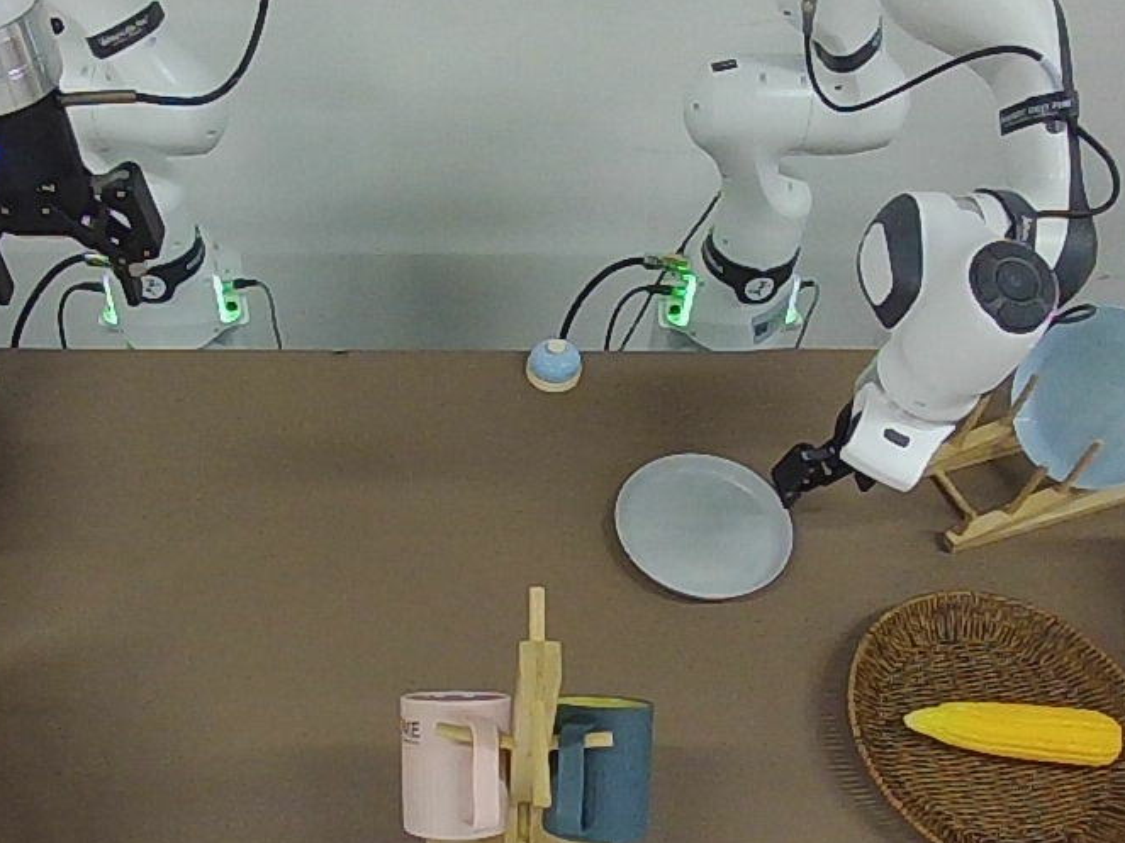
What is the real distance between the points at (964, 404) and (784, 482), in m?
0.20
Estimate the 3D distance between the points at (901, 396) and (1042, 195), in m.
0.19
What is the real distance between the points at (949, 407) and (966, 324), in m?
0.10
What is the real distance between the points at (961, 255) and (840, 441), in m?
0.22
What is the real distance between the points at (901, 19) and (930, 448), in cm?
34.9
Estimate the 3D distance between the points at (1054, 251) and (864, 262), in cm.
14.1
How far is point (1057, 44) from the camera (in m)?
0.82
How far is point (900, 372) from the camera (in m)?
0.84
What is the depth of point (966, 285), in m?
0.76
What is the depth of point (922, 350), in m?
0.81
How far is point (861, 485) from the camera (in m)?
1.07
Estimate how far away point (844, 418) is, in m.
0.94
